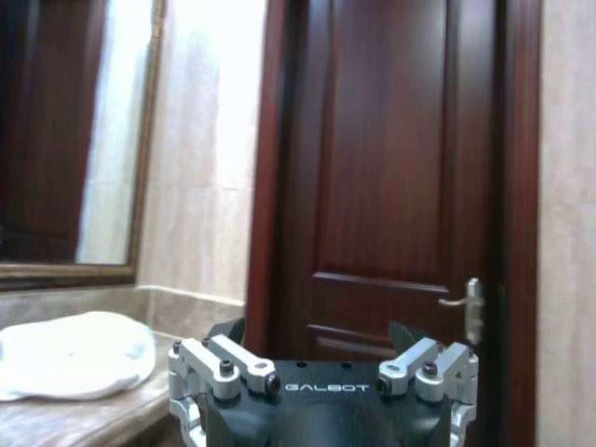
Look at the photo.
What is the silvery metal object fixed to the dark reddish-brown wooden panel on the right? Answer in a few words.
A door handle

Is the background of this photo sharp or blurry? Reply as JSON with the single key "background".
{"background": "blurry"}

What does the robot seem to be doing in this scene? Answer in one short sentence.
It seems to be approaching a closed door, perhaps to open it, though its gripper isn't touching anything yet.

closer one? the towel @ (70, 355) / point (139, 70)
The towel @ (70, 355).

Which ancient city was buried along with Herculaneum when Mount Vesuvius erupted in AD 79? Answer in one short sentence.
The city of Pompeii was buried in that eruption.

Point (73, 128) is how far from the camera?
127.7 centimeters.

